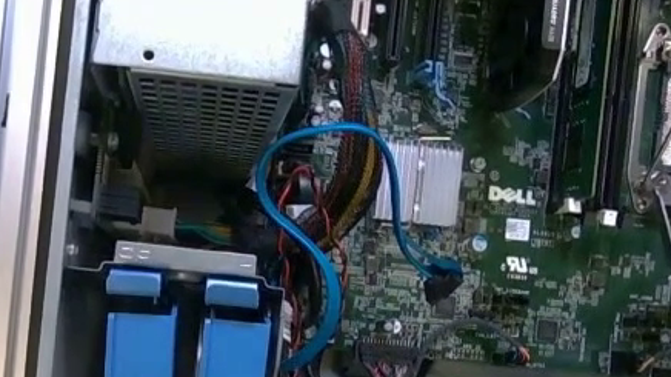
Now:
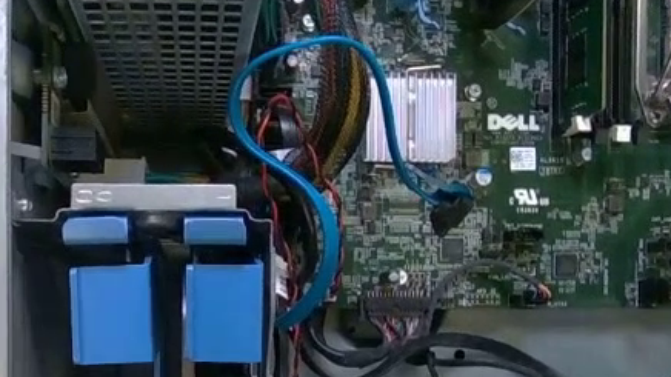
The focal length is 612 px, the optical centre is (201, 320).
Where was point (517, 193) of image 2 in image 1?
[509, 260]
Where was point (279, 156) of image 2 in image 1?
[295, 214]
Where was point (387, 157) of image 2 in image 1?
[392, 220]
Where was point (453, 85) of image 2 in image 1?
[460, 157]
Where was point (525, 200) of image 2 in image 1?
[516, 268]
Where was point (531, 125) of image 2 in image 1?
[528, 199]
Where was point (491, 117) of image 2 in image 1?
[493, 189]
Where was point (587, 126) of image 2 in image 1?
[577, 208]
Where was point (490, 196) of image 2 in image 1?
[484, 260]
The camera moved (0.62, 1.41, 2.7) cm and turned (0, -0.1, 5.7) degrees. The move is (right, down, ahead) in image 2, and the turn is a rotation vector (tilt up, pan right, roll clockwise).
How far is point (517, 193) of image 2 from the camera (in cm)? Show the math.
Same point in image 1: (509, 260)
Lens distortion: small
Without the rotation = (509, 260) rotated by (0, 0.1, -5.7) degrees = (503, 230)
Shift in y = 230 − 193 = 37 px
Pixels from centre = 230 − 320 = -90 px
Depth = (focal length × move down − pixels from centre × move ahead) / shift = (612 × 1.41 − (-90) × 2.7) / 37 = (862.92 − (-243)) / 37 = 1105.92 / 37 = 29.9 cm
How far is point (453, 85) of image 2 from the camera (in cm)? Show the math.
Same point in image 1: (460, 157)
Lens distortion: small
Without the rotation = (460, 157) rotated by (0, 0.1, -5.7) degrees = (444, 132)
Shift in y = 132 − 85 = 47 px
Pixels from centre = 132 − 320 = -188 px
Depth = (focal length × move down − pixels from centre × move ahead) / shift = (612 × 1.41 − (-188) × 2.7) / 47 = (862.92 − (-507.6)) / 47 = 1370.52 / 47 = 29.2 cm
